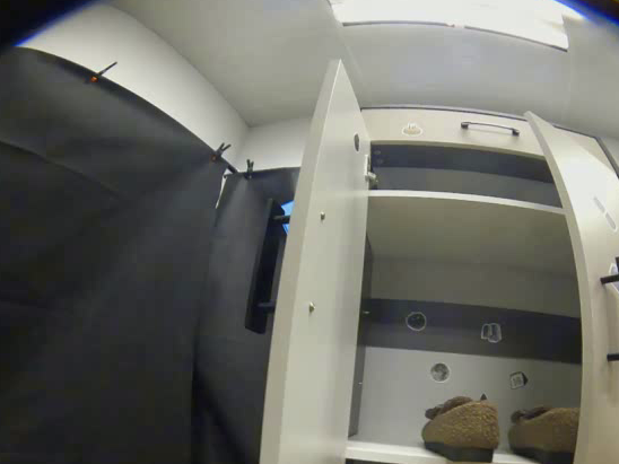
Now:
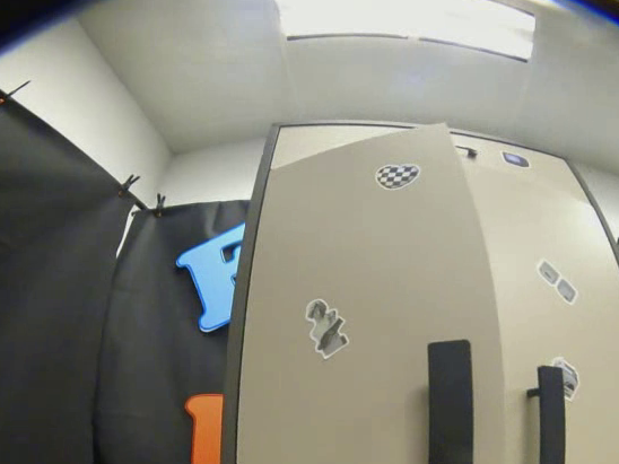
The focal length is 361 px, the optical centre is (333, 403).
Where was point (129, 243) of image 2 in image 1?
[225, 199]
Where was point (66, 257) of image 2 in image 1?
[173, 209]
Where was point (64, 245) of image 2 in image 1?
[171, 198]
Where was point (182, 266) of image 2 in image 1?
[276, 220]
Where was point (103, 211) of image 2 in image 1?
[201, 173]
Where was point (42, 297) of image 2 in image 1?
[154, 239]
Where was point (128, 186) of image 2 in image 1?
[220, 153]
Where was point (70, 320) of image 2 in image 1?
[178, 259]
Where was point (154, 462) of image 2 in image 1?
[245, 381]
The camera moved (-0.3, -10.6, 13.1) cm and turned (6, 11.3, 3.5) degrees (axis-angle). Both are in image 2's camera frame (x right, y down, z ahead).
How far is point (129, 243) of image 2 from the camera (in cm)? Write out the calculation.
Same point in image 1: (225, 199)
Lens distortion: too large to triangulate
Estimated depth ≈ 82.6 cm
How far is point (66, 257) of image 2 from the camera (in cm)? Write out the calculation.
Same point in image 1: (173, 209)
Lens distortion: too large to triangulate
Estimated depth ≈ 58.9 cm
